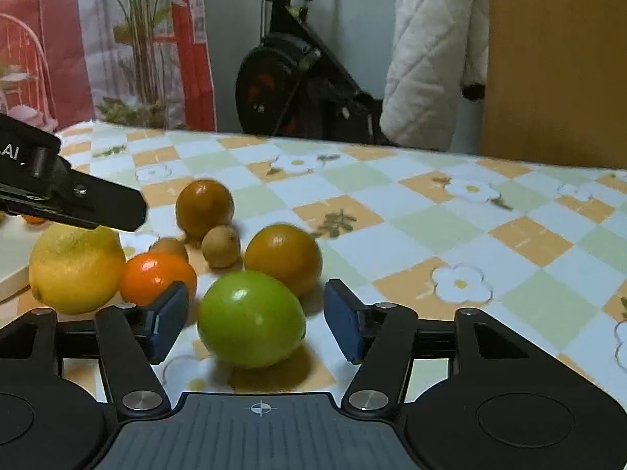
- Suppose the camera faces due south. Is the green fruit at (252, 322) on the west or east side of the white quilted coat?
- East
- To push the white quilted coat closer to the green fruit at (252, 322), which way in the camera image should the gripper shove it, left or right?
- Left
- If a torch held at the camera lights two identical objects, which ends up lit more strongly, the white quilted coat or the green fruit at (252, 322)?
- The green fruit
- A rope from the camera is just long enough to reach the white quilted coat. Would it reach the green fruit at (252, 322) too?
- Yes
